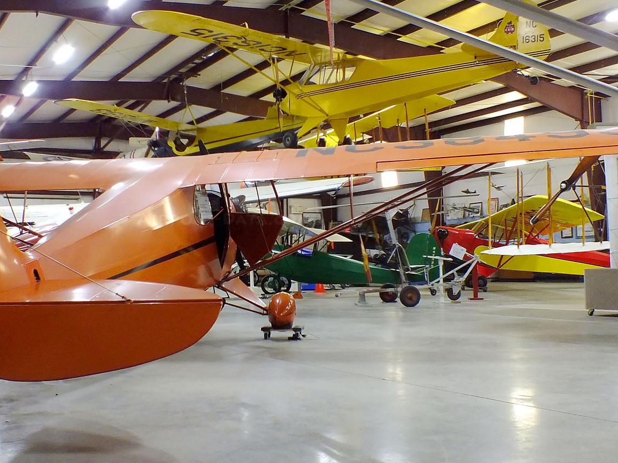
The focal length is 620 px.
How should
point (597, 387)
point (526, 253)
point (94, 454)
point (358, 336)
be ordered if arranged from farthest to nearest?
1. point (526, 253)
2. point (358, 336)
3. point (597, 387)
4. point (94, 454)

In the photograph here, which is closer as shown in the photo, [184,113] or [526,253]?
[526,253]

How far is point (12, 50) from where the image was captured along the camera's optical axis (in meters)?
15.2

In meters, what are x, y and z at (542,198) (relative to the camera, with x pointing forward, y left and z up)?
(16.63, -5.80, 0.84)

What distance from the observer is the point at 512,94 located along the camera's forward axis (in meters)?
23.2

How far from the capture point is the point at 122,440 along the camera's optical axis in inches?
142

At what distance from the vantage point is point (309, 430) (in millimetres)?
3862

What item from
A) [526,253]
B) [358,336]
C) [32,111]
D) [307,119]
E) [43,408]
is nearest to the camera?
[43,408]

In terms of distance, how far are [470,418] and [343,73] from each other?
32.1ft

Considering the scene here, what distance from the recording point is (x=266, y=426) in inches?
156

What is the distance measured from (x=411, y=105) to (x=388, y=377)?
10574mm

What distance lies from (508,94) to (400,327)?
16.5 m

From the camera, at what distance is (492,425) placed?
4028 millimetres

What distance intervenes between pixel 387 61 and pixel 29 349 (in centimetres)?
1080

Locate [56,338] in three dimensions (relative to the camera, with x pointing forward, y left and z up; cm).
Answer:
(281, 118, -51)

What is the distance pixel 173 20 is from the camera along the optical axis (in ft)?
32.1

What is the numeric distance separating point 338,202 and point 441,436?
2552cm

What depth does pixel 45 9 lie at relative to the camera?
39.6 feet

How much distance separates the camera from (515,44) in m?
11.2

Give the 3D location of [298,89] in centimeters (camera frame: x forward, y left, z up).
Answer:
(1270, 24, 290)

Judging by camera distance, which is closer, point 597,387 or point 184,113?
point 597,387

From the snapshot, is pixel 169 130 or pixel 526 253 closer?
pixel 526 253

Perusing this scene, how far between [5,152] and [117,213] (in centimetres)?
1993
